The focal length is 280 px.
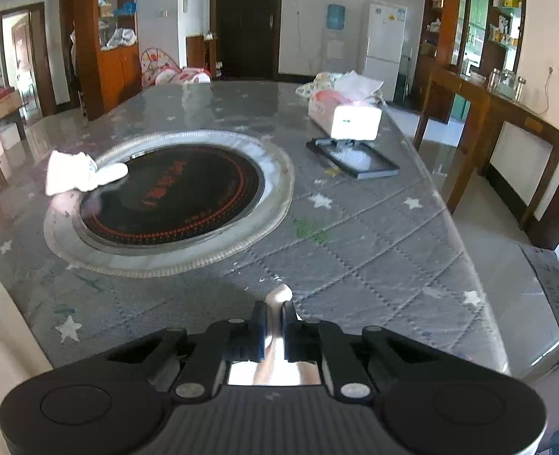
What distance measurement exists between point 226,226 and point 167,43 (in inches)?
142.38

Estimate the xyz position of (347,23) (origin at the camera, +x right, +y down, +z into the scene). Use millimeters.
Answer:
(953, -2817, 3023)

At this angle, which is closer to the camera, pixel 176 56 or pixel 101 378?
pixel 101 378

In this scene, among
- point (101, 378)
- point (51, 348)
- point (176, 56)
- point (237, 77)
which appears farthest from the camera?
point (237, 77)

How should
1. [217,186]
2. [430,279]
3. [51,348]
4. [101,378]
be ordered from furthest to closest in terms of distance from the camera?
1. [217,186]
2. [430,279]
3. [51,348]
4. [101,378]

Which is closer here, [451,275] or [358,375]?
[358,375]

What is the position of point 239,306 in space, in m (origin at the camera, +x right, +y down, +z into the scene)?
(-0.028, 0.055, 0.189)

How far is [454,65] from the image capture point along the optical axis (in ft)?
8.766

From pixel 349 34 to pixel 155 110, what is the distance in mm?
3744

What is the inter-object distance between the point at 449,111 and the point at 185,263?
3.938 m

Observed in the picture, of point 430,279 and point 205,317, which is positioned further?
point 430,279

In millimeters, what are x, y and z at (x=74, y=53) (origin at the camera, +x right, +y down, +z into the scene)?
(-2342, -2068, 2114)

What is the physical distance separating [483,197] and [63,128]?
172.88 inches

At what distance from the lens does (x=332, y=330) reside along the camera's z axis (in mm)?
88

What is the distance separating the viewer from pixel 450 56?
8.622 feet

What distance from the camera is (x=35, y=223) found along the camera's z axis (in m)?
0.241

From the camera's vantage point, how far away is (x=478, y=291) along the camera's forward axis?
0.671 feet

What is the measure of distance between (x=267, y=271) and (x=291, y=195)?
0.108m

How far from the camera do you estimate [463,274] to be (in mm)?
220

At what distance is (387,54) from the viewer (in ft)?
9.622

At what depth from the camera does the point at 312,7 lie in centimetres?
300.6

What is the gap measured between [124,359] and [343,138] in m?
0.420

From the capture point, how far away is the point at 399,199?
305 millimetres
